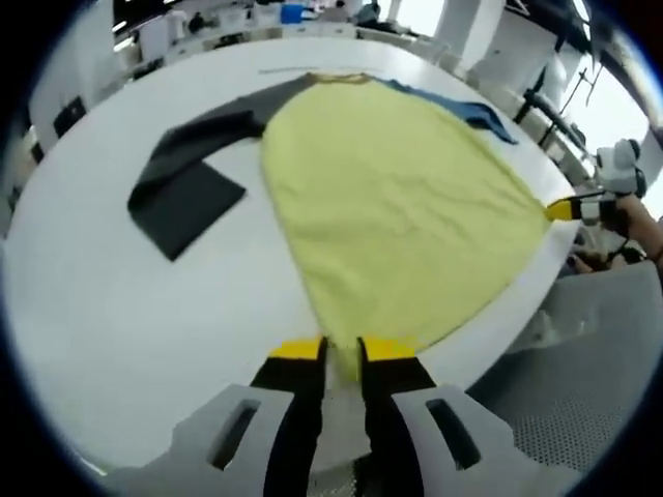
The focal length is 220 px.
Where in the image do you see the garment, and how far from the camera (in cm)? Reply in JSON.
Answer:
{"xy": [399, 212], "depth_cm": 17.6}

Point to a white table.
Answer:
(124,300)

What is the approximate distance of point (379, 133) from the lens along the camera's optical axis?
0.232 m

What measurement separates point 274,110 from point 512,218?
12.62 inches

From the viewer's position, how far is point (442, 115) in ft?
0.963

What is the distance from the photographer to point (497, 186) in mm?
225

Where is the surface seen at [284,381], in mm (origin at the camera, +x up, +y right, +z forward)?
(-53, -21, 71)

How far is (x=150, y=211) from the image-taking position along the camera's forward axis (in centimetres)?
14.4

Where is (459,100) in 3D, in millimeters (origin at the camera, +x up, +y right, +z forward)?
(349, 295, 398)

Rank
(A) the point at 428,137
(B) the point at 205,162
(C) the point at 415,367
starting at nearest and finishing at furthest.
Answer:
(C) the point at 415,367 → (B) the point at 205,162 → (A) the point at 428,137

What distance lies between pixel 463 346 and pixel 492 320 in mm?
39

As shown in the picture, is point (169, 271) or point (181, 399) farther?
point (169, 271)

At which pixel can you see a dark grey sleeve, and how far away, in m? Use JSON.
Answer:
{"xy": [186, 181], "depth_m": 0.165}

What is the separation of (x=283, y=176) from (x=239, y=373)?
154 millimetres

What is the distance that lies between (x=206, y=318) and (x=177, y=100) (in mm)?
408

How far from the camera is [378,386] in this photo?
6.6cm

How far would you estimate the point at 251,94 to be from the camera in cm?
26.3

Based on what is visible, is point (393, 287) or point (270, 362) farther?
point (393, 287)

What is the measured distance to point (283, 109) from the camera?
0.236 metres

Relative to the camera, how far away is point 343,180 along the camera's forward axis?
185 millimetres
